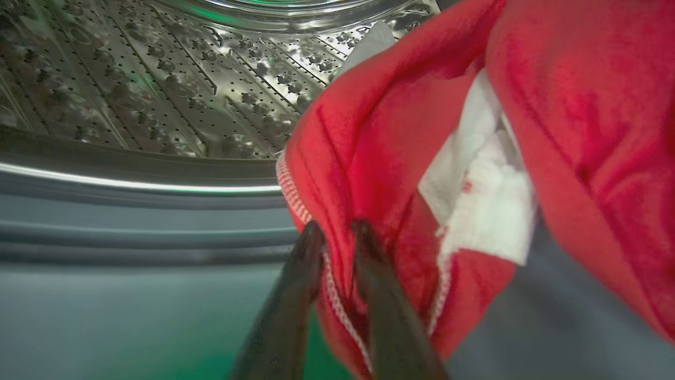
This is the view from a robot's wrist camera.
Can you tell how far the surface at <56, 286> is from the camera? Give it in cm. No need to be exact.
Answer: 9 centimeters
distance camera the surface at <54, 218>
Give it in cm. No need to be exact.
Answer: 10 centimeters
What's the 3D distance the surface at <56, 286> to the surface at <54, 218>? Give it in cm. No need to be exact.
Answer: 3 centimeters
